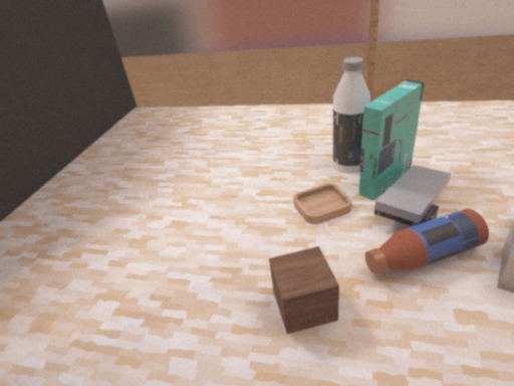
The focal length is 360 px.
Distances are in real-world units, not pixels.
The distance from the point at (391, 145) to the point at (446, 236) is 7 inches.
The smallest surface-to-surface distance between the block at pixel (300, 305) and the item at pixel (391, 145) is 7 inches.
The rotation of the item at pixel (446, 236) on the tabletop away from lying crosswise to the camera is 18°.
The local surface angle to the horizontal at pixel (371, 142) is 90°.
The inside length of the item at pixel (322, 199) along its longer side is 3 inches.
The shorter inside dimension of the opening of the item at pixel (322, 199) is 2 inches.
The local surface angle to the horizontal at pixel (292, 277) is 0°.
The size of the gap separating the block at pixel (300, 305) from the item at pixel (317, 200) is 4 inches.
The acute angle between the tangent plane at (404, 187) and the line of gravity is 79°.
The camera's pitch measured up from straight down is 54°.
